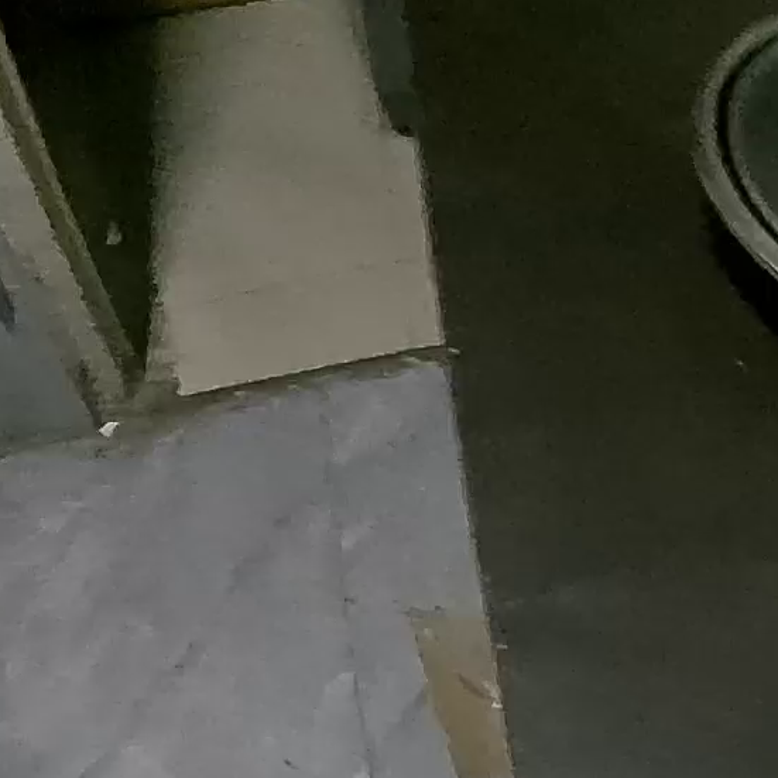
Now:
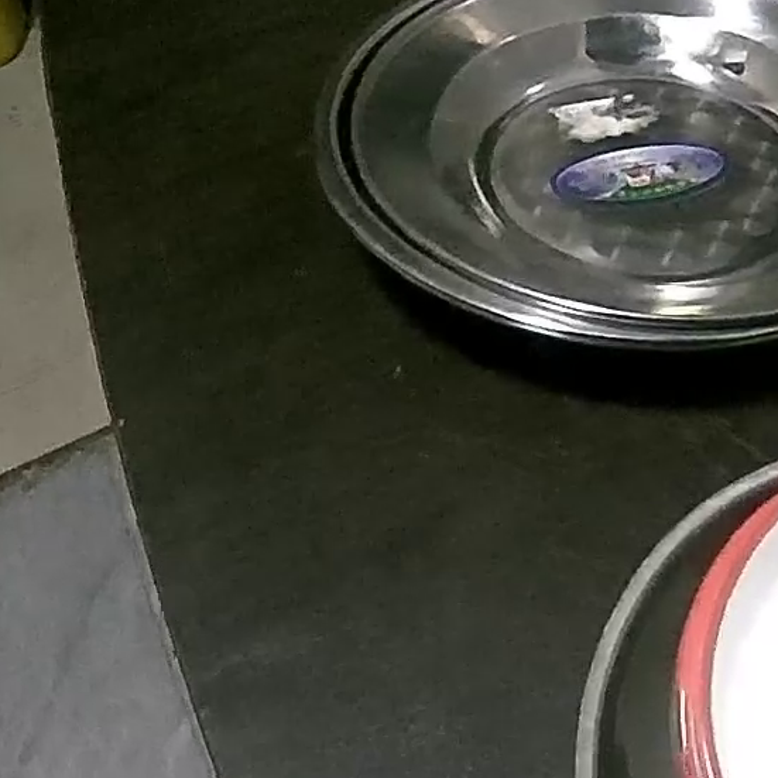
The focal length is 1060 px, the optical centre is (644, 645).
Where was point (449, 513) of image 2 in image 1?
[772, 506]
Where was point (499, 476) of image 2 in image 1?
out of view
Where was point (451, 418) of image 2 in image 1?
out of view
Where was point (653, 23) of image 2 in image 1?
out of view
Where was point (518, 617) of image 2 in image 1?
out of view
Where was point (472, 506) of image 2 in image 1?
out of view
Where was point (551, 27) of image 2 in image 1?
out of view
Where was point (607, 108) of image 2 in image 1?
out of view
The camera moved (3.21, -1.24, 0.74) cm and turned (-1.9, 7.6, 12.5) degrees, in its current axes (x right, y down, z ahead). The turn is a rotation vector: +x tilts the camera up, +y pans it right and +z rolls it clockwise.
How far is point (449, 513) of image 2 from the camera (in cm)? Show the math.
In image 1: (772, 506)
Lens distortion: small
With the camera's turn undone = (772, 506) rotated by (1.9, -7.6, -12.5) degrees = (595, 462)
Disparity in x = 595 - 449 = 146 px
Pixels from centre = 595 - 644 = -49 px
Depth = (focal length × move right - pixels from centre × move ahead) / disparity = (1060 × 3.21 - (-49) × 0.74) / 146 = (3402.6 - (-36.26)) / 146 = 3438.86 / 146 = 23.6 cm
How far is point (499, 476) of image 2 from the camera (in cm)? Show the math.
In image 1: out of view, so can't triangulate
Depth by eye ≈ 23.5 cm
